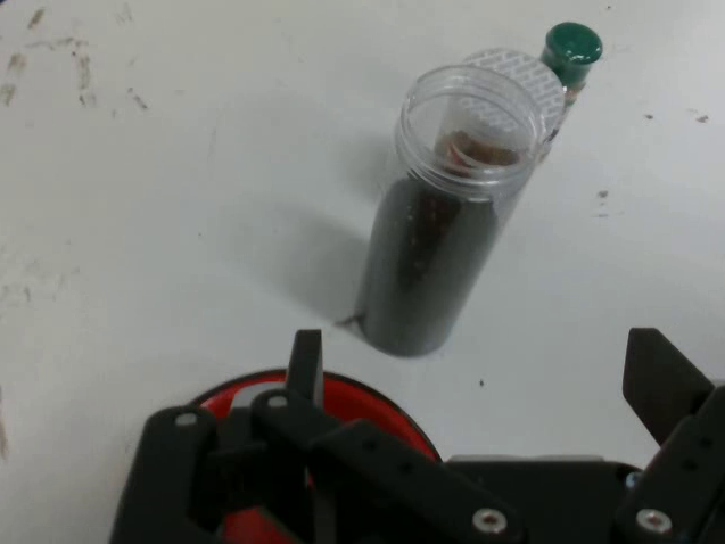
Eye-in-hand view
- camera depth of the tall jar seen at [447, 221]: 0.309 m
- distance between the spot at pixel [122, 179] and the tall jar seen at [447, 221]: 0.261 m
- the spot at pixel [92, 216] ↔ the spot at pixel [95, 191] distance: 0.021 m
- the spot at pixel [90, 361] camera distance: 0.401 m
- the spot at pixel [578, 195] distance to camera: 0.504 m
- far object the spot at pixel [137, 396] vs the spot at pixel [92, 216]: the spot at pixel [92, 216]
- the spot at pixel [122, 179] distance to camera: 0.471 m
